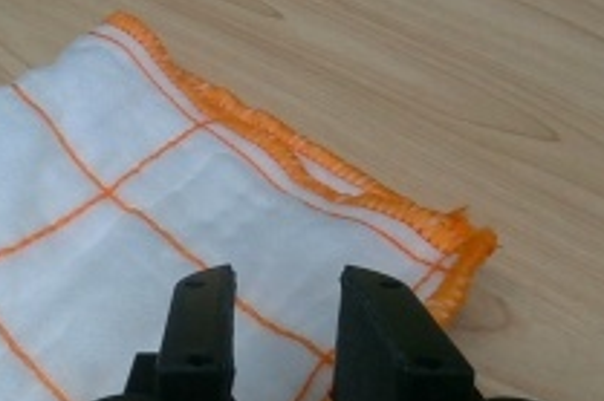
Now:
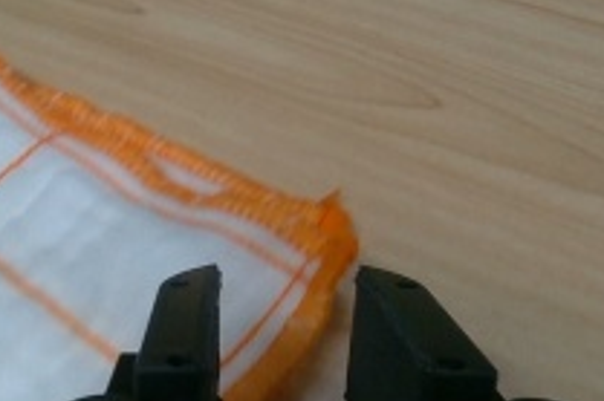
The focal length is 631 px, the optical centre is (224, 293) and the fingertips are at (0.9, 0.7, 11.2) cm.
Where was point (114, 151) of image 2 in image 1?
[264, 144]
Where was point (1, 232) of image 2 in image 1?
[162, 203]
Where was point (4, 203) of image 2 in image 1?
[163, 177]
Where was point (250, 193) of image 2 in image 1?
[388, 197]
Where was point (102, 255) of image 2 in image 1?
[257, 234]
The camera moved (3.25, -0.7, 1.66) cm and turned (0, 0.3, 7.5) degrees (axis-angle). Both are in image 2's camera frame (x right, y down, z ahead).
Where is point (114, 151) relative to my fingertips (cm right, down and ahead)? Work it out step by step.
Same point in image 1: (264, 144)
Lens distortion: small
With the camera's turn undone = (264, 144) rotated by (0, -0.3, -7.5) degrees = (241, 140)
Disparity in x = 241 - 114 = 127 px
Pixels from centre = 241 - 224 = 17 px
Depth = (focal length × move right - pixels from centre × move ahead) / disparity = (631 × 3.25 - 17 × 1.66) / 127 = (2050.75 - 28.22) / 127 = 2022.53 / 127 = 15.9 cm
Right of the camera = (x - centre x) × depth / focal length = (114 - 224) × 15.9 / 631 = -2.8 cm
Down from the camera = (y - centre y) × depth / focal length = (151 - 293) × 15.9 / 631 = -3.6 cm
From the fingertips = (right, down, depth) - fingertips = (-2.8, -3.6, 15.9) - (0.9, 0.7, 11.2) = (-3.7, -4.3, 4.7) cm
Would the fingertips close on that exact spot? no
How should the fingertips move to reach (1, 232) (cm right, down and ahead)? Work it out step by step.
Same point in image 1: (162, 203)
Lens distortion: small
With the camera's turn undone = (162, 203) rotated by (0, -0.3, -7.5) degrees = (147, 212)
Disparity in x = 147 - 1 = 146 px
Pixels from centre = 147 - 224 = -77 px
Depth = (focal length × move right - pixels from centre × move ahead) / disparity = (631 × 3.25 - (-77) × 1.66) / 146 = (2050.75 - (-127.82)) / 146 = 2178.57 / 146 = 14.9 cm
Right of the camera = (x - centre x) × depth / focal length = (1 - 224) × 14.9 / 631 = -5.3 cm
Down from the camera = (y - centre y) × depth / focal length = (232 - 293) × 14.9 / 631 = -1.4 cm
From the fingertips = (right, down, depth) - fingertips = (-5.3, -1.4, 14.9) - (0.9, 0.7, 11.2) = (-6.2, -2.1, 3.7) cm
Would the fingertips close on that exact spot? no
